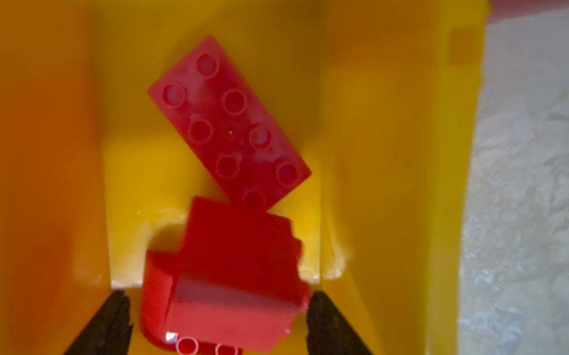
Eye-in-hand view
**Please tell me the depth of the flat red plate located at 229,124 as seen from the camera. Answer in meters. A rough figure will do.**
0.12 meters

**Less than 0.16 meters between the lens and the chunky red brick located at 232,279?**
yes

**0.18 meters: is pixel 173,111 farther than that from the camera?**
no

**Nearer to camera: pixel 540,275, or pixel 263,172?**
pixel 263,172

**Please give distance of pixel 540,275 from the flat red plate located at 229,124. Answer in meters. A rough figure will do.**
0.17 meters

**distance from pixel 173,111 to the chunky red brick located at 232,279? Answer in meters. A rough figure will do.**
0.06 meters

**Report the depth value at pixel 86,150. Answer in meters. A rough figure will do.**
0.12 meters

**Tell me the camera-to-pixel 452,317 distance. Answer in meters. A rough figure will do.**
0.09 meters

